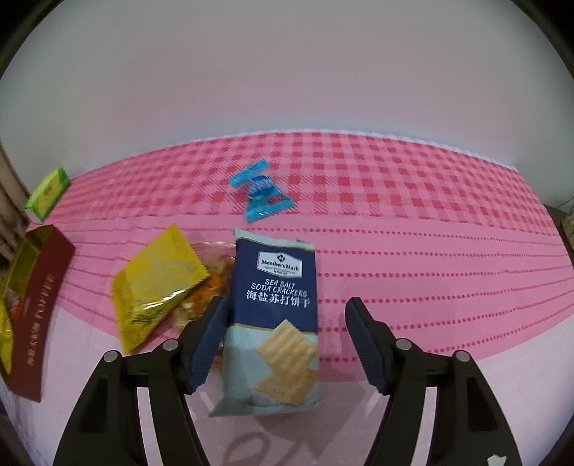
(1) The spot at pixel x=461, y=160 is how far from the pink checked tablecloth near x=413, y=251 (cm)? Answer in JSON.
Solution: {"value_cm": 23.2}
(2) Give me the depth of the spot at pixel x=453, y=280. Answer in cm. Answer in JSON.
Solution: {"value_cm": 14.0}
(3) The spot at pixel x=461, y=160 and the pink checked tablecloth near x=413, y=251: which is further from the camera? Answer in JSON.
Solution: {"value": "spot at pixel x=461, y=160"}
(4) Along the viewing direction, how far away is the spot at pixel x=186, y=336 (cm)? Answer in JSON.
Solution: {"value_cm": 7.8}
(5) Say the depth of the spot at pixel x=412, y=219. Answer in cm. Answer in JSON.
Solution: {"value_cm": 18.1}
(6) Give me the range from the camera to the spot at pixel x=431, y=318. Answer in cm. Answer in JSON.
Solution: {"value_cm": 12.6}
